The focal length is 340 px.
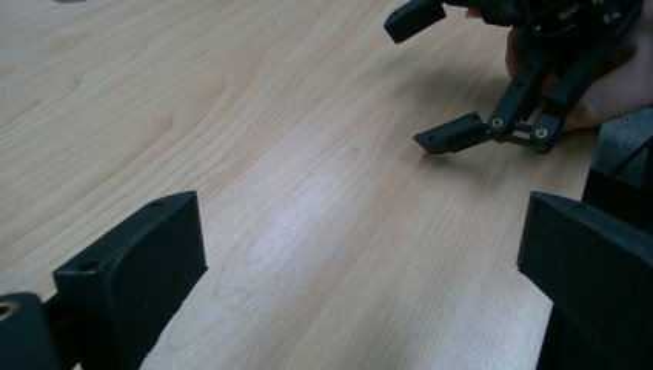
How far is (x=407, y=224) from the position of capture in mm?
191

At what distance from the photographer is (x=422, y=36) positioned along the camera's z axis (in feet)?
1.041

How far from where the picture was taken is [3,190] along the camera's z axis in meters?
0.201

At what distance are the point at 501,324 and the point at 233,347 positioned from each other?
0.125 m

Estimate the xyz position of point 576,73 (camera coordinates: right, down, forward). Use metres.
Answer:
(0.131, -0.059, 0.174)

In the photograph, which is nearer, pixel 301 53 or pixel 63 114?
pixel 63 114

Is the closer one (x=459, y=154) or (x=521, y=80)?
(x=521, y=80)

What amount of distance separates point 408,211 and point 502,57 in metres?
0.197

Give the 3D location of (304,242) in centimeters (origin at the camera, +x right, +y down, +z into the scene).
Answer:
(-1.2, 3.1, 18.3)

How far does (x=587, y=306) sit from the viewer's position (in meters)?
0.070

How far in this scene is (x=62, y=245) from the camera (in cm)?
17.9

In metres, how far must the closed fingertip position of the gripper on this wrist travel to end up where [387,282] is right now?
0.073

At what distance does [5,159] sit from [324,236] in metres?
0.215

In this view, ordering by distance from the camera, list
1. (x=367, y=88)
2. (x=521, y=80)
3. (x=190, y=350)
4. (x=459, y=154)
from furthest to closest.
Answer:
1. (x=367, y=88)
2. (x=459, y=154)
3. (x=521, y=80)
4. (x=190, y=350)

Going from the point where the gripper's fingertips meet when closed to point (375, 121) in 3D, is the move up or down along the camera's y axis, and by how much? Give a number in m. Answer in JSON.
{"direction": "up", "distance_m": 0.054}

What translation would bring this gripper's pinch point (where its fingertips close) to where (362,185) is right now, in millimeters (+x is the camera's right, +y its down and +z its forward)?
(13, -7, 94)

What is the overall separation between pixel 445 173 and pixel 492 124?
0.042 metres

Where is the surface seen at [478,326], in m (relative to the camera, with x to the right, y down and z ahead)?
(0.071, 0.066, 0.157)

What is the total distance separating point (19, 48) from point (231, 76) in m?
0.201

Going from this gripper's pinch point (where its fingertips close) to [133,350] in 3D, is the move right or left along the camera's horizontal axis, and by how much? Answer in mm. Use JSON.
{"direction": "left", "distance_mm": 47}

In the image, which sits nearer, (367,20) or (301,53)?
(301,53)

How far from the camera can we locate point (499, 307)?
0.532 feet

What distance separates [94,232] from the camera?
0.185 m

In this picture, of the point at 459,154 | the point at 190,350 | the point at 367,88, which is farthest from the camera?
the point at 367,88

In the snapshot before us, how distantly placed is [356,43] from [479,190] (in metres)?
0.182

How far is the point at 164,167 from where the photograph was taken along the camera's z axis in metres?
0.214

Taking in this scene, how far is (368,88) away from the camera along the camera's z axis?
267mm
